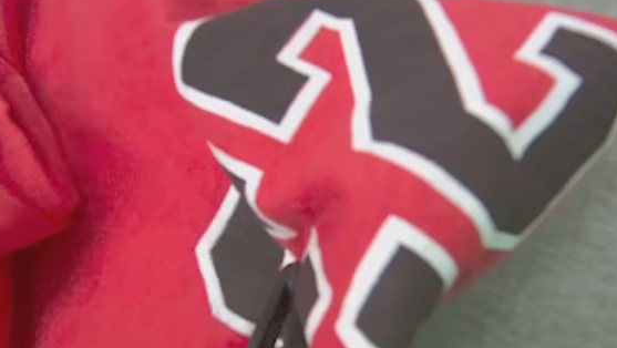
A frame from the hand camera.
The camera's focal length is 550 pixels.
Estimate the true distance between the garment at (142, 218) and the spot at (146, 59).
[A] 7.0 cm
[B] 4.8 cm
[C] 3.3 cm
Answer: B
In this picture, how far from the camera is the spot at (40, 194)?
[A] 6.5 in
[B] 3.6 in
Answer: A
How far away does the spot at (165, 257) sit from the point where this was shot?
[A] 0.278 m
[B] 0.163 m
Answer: B
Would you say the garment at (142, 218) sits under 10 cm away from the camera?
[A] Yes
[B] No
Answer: B
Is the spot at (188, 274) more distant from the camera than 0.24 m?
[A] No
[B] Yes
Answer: A
